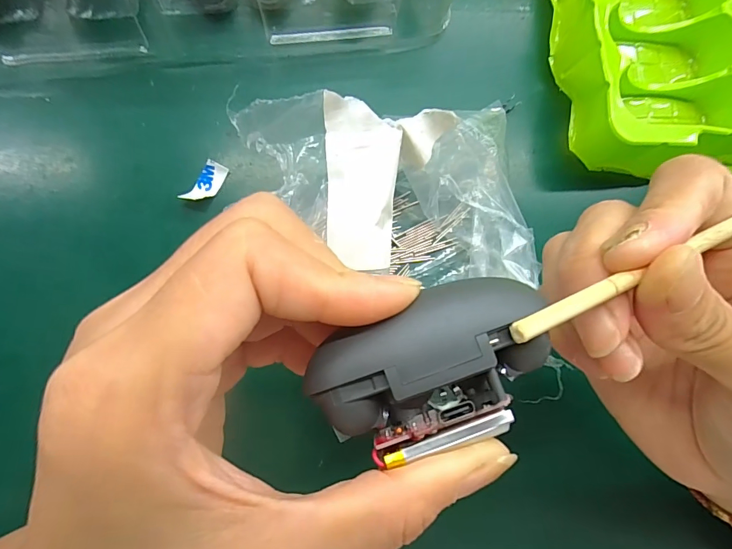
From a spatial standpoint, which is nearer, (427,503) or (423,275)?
(427,503)

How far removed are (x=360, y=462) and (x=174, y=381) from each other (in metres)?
0.36

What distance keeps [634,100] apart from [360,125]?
154 millimetres

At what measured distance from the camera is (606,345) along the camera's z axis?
0.11 meters

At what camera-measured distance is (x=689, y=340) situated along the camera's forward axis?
0.369 ft

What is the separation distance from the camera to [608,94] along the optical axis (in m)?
0.19

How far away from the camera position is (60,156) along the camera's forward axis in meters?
0.19

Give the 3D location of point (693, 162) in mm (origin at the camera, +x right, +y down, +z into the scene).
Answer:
(94, -32, 120)

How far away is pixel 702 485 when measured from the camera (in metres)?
0.15

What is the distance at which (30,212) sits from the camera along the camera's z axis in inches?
7.48

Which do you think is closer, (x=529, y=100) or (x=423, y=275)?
(x=423, y=275)

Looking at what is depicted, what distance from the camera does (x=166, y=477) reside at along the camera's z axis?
82mm

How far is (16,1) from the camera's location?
0.19 metres

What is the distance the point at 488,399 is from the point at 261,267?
0.06m

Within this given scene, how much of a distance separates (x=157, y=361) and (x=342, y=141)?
0.11 metres

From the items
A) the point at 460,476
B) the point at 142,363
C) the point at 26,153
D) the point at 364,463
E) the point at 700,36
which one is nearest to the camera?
the point at 142,363

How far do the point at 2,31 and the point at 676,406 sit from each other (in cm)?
32.2

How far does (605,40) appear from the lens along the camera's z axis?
0.619ft

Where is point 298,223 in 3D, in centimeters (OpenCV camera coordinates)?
(-1.8, -1.3, 11.0)

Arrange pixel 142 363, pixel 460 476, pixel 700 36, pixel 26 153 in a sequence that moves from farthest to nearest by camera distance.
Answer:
1. pixel 700 36
2. pixel 26 153
3. pixel 460 476
4. pixel 142 363

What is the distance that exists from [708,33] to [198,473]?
29.4 cm

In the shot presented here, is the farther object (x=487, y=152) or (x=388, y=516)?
(x=487, y=152)

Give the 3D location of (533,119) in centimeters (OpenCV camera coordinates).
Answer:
(9.5, -8.7, 23.6)
